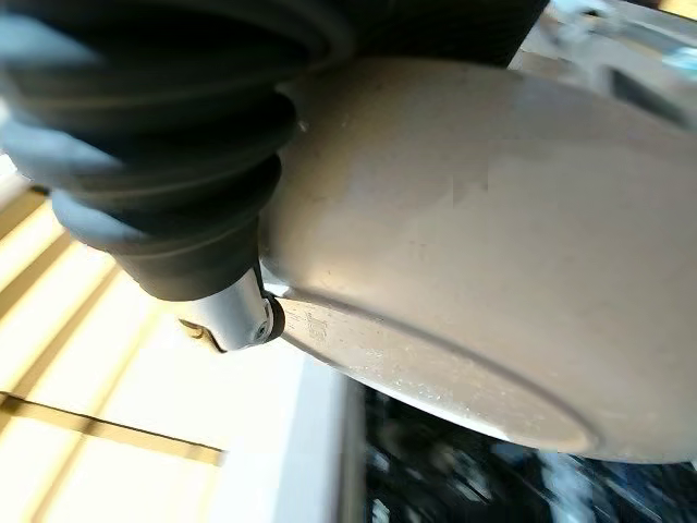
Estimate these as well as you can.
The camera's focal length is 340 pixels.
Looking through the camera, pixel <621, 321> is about 7.1 cm away.
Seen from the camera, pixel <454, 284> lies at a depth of 7.7 cm.
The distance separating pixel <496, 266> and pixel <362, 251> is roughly 2.9 cm.
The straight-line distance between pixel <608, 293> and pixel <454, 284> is 2.9 cm.
